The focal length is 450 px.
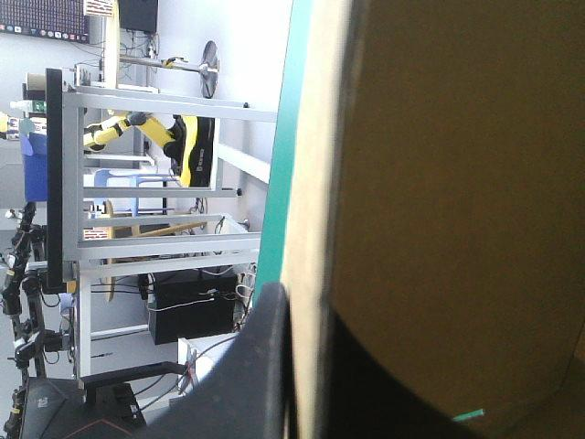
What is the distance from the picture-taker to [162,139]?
13.386ft

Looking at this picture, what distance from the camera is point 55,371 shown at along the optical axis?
2.854 m

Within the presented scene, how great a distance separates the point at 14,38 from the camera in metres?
4.618

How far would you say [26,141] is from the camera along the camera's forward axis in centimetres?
206.8

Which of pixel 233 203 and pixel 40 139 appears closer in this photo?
pixel 40 139

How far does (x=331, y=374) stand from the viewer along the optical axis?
0.246ft

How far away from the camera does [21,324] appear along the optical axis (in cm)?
240.8

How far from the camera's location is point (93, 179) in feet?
14.269

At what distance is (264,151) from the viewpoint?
282.1cm

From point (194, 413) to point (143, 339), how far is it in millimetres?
3514

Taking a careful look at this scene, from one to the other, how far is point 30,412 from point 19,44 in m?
4.075

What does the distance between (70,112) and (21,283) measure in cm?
102.6

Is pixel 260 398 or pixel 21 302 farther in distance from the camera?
pixel 21 302

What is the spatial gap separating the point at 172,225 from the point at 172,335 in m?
0.954

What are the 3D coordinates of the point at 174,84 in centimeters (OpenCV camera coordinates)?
(-115.8, -113.7, 458.6)

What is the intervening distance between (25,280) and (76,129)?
935mm

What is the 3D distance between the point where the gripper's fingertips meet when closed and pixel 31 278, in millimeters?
2535

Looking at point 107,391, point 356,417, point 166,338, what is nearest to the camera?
point 356,417

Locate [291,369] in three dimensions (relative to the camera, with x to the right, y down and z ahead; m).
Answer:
(0.000, 0.034, 0.090)

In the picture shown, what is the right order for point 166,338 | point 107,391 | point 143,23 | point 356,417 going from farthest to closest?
1. point 143,23
2. point 166,338
3. point 107,391
4. point 356,417

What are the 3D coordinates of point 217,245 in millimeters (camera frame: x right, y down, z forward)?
(-405, 275, 2551)

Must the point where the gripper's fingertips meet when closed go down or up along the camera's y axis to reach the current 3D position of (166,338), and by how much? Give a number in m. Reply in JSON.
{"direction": "down", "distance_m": 0.931}

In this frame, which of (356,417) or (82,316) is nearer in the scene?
(356,417)

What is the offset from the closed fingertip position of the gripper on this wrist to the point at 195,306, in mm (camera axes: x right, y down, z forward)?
(-649, 729, 3014)

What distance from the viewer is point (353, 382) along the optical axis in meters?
0.073

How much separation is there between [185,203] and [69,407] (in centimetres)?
266.0

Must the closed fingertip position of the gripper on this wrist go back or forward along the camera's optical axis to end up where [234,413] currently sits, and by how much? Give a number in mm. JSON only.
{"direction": "back", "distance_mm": 56}
